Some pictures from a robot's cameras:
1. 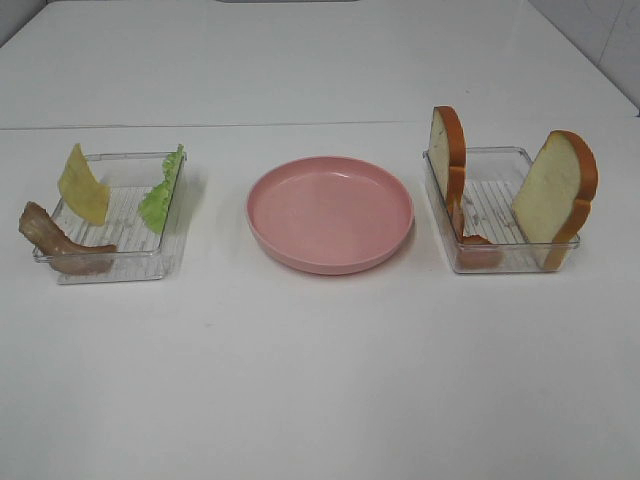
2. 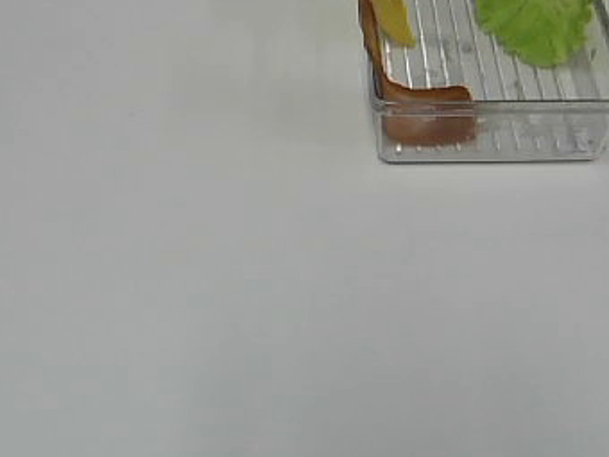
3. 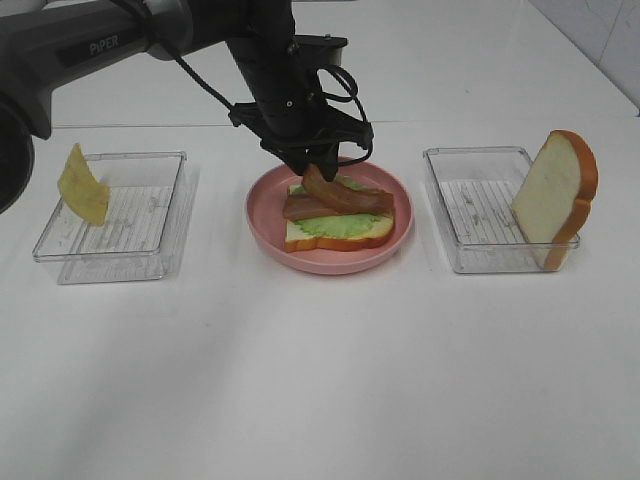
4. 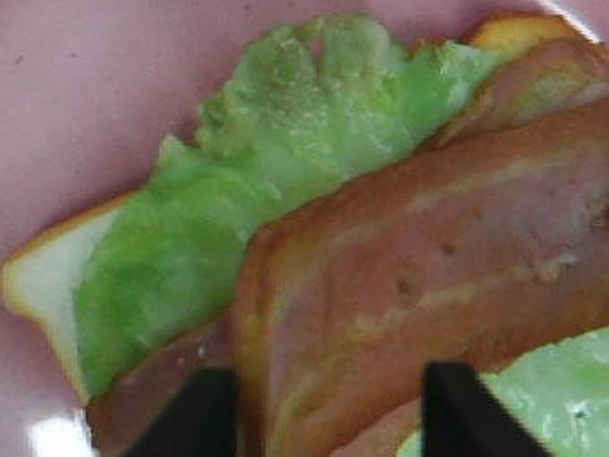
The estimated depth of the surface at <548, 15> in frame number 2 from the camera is 0.500 metres.
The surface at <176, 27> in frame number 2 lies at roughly 0.539 metres from the camera.
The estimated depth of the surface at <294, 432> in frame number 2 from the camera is 0.376 metres.
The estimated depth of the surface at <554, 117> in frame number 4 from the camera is 0.172 metres.
